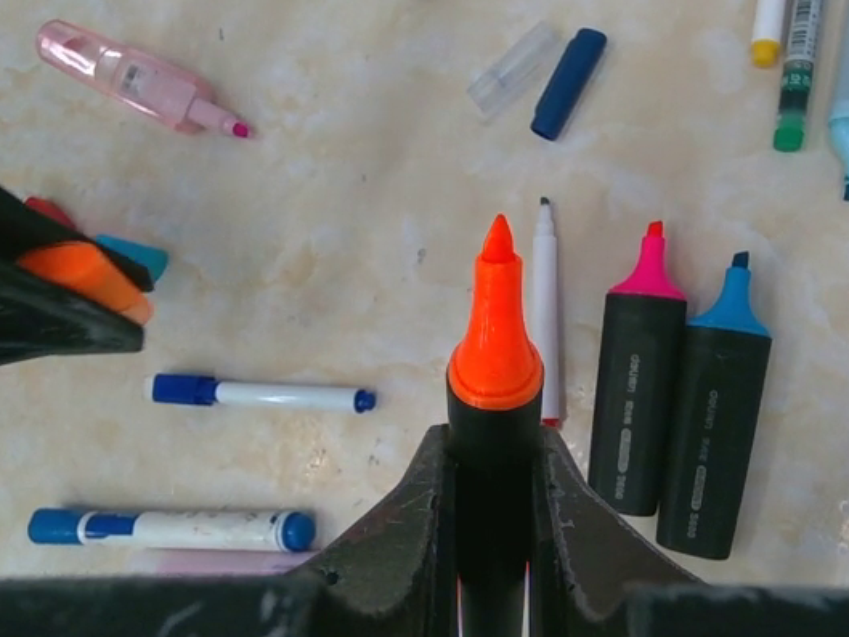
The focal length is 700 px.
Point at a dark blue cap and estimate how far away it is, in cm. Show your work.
Position in the image: (583, 52)
Edges: (539, 136), (595, 31)
Size in pixels = sqrt((595 - 539)**2 + (136 - 31)**2) = 119 px
Actual size ~ 4.3 cm
Depth = focal length * actual size / size in pixels = 700 * 4.3 / 119 = 25.3 cm
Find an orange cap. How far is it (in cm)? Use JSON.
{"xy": [68, 263], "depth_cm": 20.7}
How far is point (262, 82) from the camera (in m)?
0.313
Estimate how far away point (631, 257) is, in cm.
25.1
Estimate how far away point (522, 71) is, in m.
0.269
